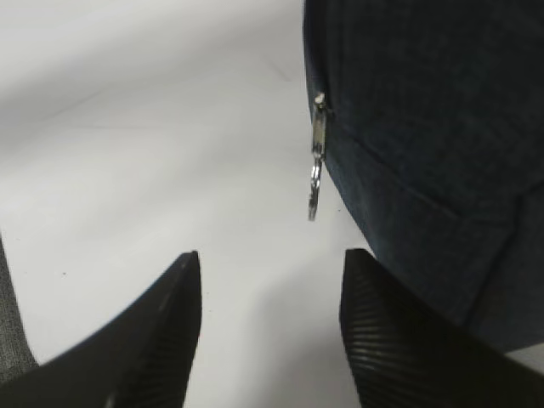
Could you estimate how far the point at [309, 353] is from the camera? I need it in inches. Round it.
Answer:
Its depth is about 7 inches.
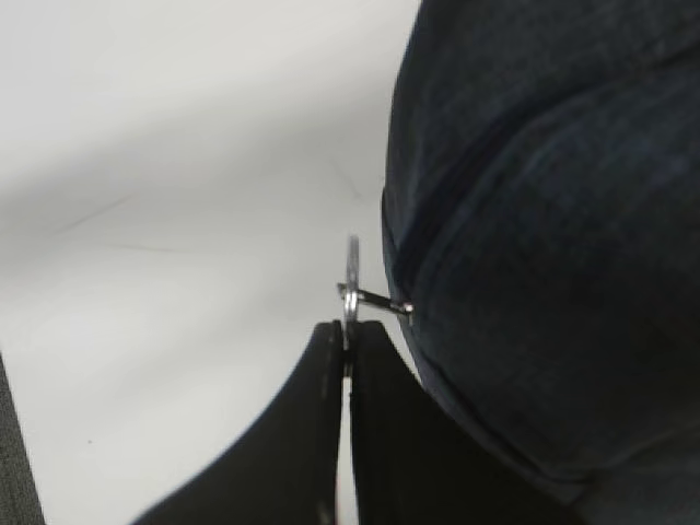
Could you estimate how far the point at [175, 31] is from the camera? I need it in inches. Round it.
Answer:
Its depth is about 15 inches.
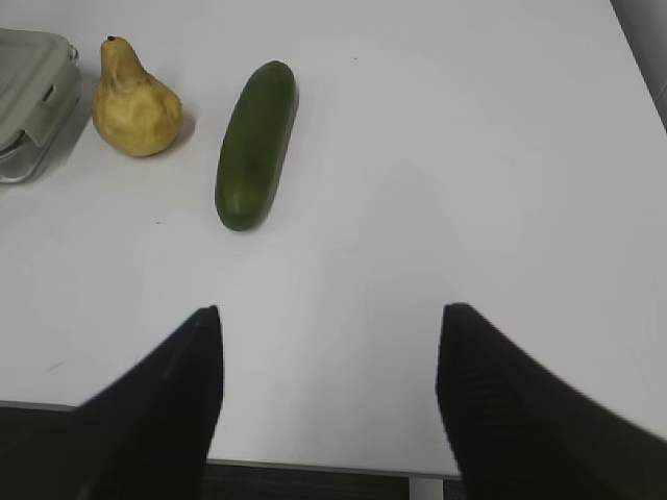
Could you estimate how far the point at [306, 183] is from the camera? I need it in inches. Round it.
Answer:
Its depth is about 17 inches.
